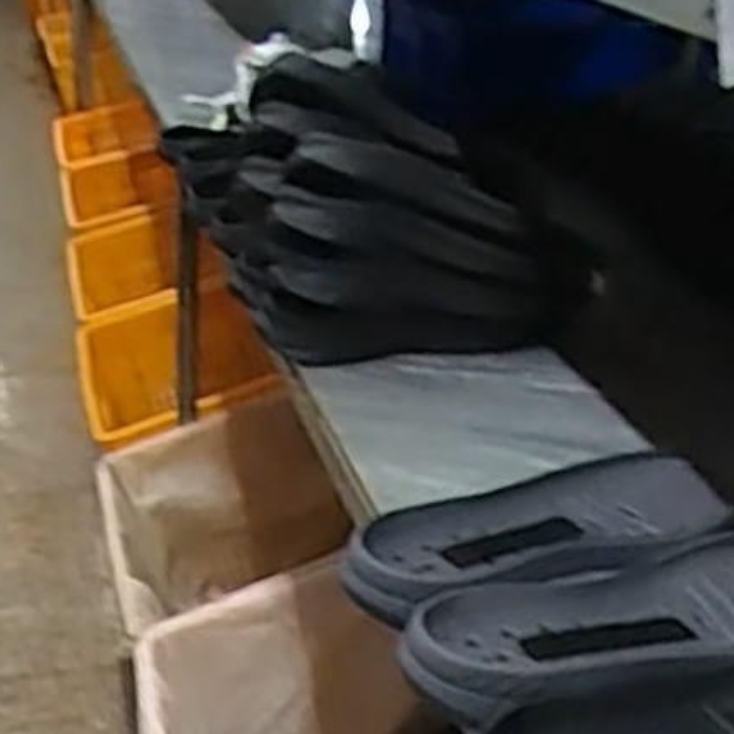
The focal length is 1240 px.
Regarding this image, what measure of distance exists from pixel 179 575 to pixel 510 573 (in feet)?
4.019

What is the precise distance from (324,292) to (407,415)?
0.132 m

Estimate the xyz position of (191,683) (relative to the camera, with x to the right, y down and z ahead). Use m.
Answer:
(-0.218, 0.394, 1.548)

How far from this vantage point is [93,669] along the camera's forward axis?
2240 millimetres

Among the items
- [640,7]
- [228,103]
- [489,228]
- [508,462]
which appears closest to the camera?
[640,7]

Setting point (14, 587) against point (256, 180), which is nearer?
point (256, 180)

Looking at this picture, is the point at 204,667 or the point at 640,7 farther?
the point at 204,667

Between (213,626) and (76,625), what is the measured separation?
0.849 m

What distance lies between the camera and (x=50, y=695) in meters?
2.209

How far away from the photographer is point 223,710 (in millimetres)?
1558

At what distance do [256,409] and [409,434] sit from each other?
98.9cm

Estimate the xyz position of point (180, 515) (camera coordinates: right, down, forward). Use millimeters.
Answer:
(-283, 226, 1896)

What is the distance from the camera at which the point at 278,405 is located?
1.960 metres

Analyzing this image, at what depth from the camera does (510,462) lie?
96.6 centimetres

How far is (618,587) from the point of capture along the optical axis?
0.773m

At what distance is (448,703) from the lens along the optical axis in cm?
66.2

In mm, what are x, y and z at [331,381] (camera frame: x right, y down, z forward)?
(-30, 13, 1081)

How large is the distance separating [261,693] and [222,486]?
0.421 m

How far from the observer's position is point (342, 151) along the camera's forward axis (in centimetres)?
107.2

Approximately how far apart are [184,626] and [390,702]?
273mm

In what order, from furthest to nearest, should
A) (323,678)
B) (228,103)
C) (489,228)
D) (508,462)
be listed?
(228,103) > (323,678) > (489,228) > (508,462)

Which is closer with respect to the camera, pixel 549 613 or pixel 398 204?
pixel 549 613

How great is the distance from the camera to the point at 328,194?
106.9 cm
